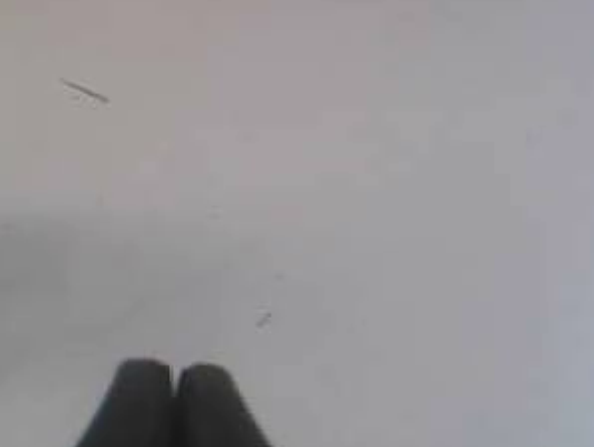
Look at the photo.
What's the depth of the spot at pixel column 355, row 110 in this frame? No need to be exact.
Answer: 48 cm.
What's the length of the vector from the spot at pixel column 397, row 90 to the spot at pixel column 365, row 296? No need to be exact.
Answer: 15 cm.
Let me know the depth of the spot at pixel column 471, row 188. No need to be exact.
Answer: 43 cm.
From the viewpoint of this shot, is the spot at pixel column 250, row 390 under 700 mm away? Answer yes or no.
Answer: Yes.
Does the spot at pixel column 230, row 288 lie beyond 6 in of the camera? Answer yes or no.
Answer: Yes.
